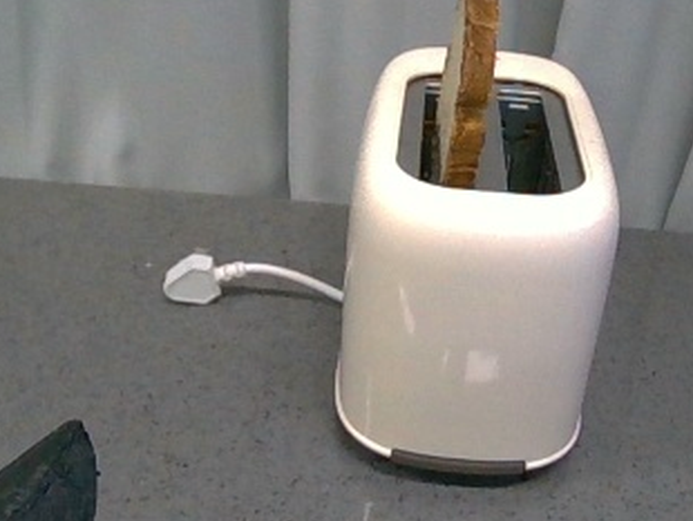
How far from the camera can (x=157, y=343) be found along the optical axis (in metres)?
0.576

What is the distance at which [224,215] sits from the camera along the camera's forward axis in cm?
71.7

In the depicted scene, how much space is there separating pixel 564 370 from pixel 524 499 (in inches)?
3.13

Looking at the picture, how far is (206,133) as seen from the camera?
0.737 meters

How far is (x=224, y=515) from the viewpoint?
0.454 meters

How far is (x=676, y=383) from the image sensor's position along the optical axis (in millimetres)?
555

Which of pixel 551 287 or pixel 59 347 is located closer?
pixel 551 287

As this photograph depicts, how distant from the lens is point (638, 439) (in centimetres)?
51.1

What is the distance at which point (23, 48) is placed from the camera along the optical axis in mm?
719

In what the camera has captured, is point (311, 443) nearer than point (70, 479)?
No

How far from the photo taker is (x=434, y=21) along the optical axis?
66.1 cm

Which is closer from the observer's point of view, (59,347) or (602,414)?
(602,414)

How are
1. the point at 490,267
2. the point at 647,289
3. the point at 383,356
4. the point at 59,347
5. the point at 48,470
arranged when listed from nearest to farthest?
the point at 48,470
the point at 490,267
the point at 383,356
the point at 59,347
the point at 647,289

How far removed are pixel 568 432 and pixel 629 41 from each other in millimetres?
312

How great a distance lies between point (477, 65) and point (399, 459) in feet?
0.677

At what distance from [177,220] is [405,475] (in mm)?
320

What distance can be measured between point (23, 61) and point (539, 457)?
0.515m

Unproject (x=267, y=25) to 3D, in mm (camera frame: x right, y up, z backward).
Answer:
(-60, 179, -692)

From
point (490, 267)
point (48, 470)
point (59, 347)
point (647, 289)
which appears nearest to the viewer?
point (48, 470)

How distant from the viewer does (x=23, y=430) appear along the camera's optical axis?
1.661ft

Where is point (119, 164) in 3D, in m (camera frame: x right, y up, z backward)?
(-0.190, 0.080, -0.761)

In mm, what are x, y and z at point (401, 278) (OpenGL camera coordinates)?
(26, -9, -417)

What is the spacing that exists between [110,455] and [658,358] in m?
0.348
